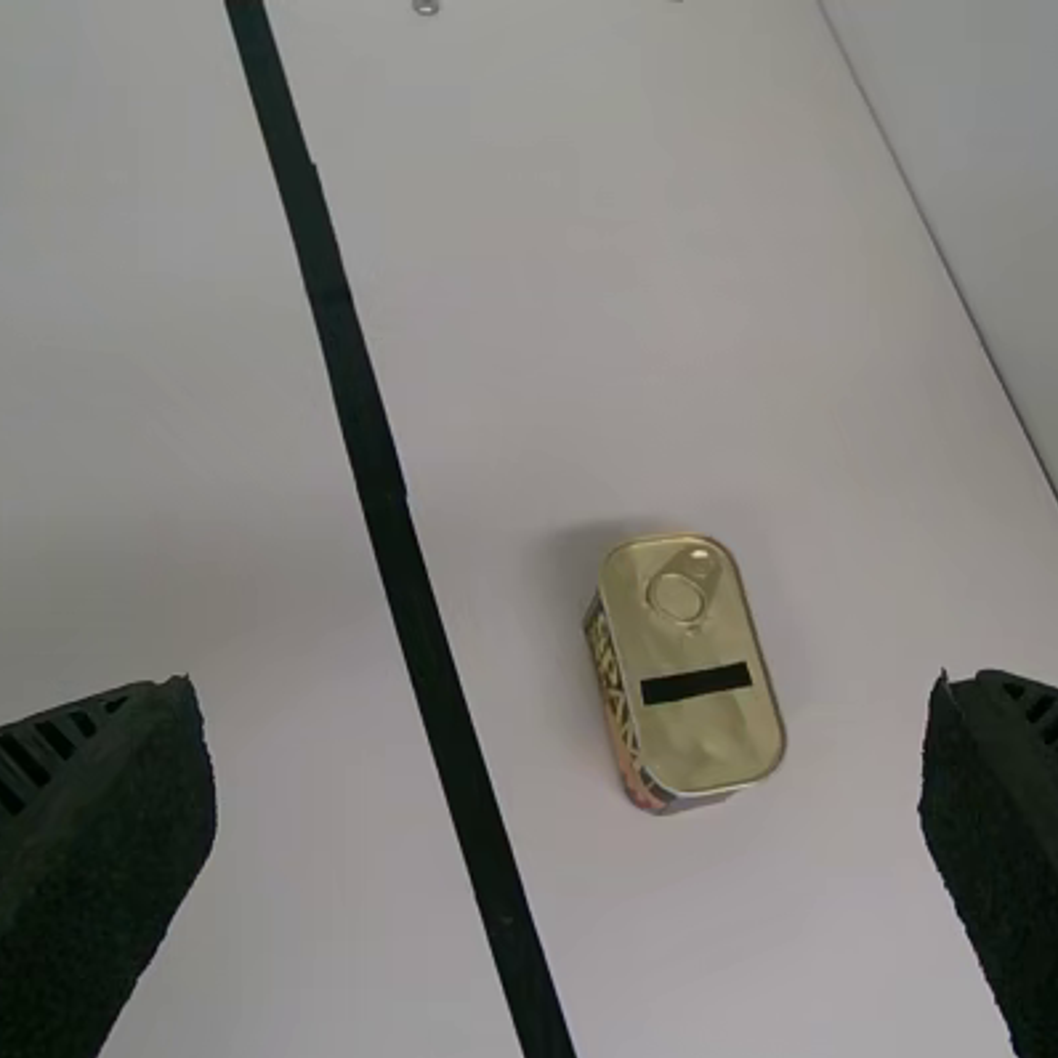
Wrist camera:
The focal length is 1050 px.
Please, the length of the tin?
(A) 2.6 inches
(B) 4.1 inches
-> B
need width of the tin
(A) 4.0 inches
(B) 2.5 inches
-> B
